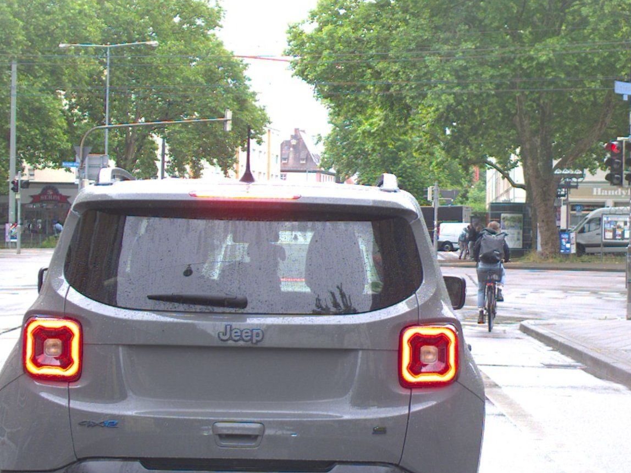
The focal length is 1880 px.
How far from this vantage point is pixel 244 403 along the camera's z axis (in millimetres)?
6480

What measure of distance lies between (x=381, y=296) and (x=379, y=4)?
72.7 meters

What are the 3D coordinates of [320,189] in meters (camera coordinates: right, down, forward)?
(0.02, -0.18, 7.36)

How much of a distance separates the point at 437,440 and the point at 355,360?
1.32ft

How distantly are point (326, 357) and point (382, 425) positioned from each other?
30 centimetres

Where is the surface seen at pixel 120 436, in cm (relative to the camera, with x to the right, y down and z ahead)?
(-66, 67, 641)

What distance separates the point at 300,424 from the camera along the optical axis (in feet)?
21.1

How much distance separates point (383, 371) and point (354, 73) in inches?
2794

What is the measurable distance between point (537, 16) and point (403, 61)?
7686 mm

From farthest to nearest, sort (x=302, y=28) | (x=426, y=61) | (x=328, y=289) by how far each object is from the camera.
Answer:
(x=302, y=28), (x=426, y=61), (x=328, y=289)

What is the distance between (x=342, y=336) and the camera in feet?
21.2

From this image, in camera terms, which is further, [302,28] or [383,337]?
[302,28]

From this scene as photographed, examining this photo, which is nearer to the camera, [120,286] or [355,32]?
[120,286]

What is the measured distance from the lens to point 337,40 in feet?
254

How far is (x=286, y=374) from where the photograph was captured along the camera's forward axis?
253 inches

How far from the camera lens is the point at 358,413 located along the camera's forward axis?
6.23 metres

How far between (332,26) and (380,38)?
2.15 metres

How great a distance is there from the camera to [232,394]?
6343 millimetres

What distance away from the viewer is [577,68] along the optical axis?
240ft

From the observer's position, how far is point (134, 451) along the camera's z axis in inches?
254

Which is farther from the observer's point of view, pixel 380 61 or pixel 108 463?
pixel 380 61

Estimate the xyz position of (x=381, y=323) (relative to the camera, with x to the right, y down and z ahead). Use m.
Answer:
(0.23, 0.30, 6.44)

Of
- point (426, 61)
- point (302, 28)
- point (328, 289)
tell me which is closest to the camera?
point (328, 289)
